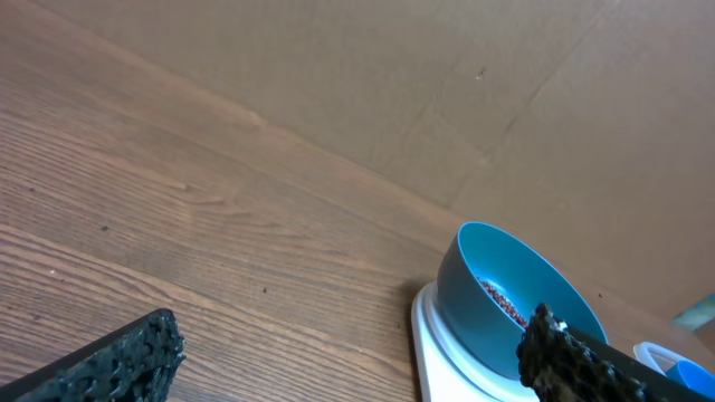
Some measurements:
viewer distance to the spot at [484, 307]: 29.4 centimetres
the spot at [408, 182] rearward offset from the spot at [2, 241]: 42.5 centimetres
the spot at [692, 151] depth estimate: 64.4 centimetres
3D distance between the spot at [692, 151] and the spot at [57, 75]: 96.4 centimetres
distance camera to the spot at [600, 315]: 65.8 centimetres
